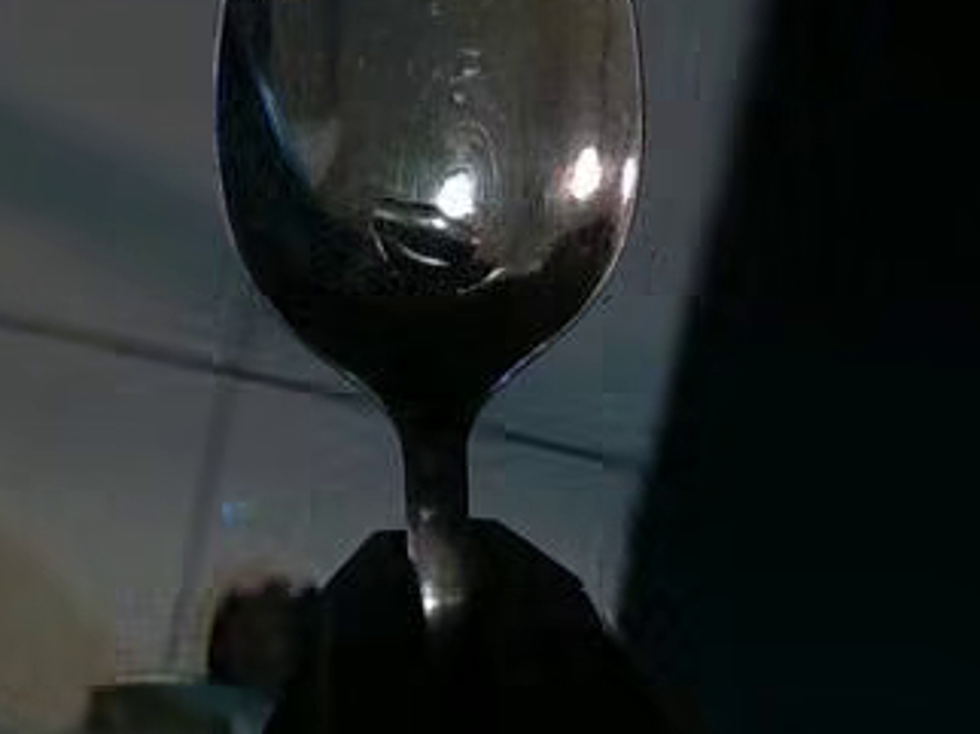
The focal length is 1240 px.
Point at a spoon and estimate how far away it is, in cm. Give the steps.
Location: (433, 77)
Edges: (217, 158), (640, 158)
Apparent span = 640 - 217 = 423 px
True span ≈ 3.9 cm
Distance = focal length · true span / apparent span = 1240 · 3.9 / 423 = 11.4 cm
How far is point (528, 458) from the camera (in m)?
0.63
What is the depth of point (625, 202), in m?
0.11
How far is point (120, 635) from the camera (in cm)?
64.3
